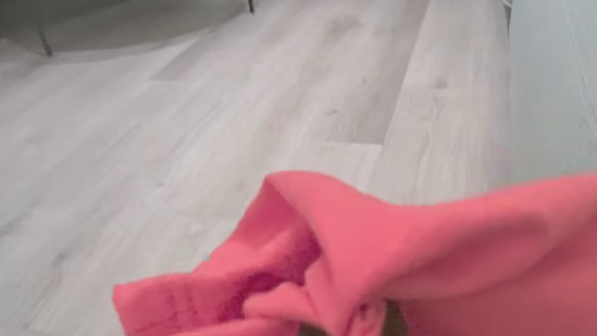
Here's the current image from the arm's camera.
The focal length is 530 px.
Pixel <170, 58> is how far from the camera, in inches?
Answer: 69.7
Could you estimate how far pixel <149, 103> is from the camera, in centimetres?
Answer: 149.2
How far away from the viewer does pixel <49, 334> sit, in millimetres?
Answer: 803
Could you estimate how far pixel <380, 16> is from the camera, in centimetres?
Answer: 196.0
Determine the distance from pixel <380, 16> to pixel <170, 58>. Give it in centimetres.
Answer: 73.7
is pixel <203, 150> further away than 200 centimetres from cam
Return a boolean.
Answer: false
